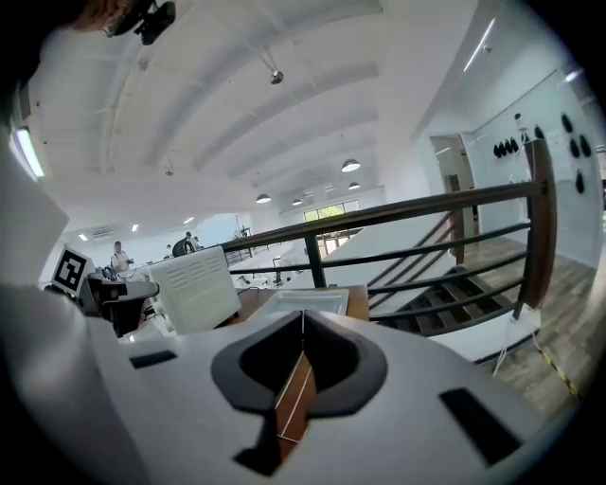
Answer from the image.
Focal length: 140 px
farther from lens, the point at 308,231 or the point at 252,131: The point at 252,131
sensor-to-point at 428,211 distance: 51 centimetres
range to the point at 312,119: 294 centimetres
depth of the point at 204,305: 38 centimetres
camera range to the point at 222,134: 273 centimetres
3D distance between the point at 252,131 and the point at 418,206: 391 centimetres
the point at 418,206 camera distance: 51 centimetres
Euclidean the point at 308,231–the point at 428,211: 58 centimetres
